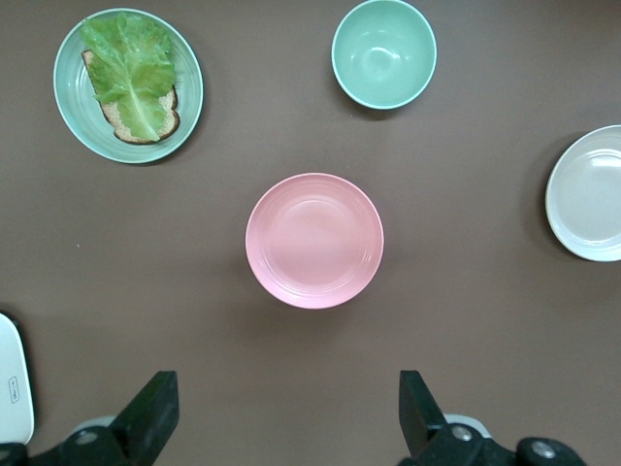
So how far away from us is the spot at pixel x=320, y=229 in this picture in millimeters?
561mm
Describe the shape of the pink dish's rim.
The rim of the pink dish is round.
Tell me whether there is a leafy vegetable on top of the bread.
Yes, a green leaf is lying on the bread.
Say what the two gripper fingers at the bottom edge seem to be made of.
They seem to be made of black plastic, with metal screws.
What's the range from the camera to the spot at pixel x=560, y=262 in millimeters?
574mm
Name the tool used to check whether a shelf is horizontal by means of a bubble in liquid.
A spirit level
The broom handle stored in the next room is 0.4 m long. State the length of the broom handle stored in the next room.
The broom handle is 0.4 m long.
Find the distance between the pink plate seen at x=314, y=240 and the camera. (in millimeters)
563mm
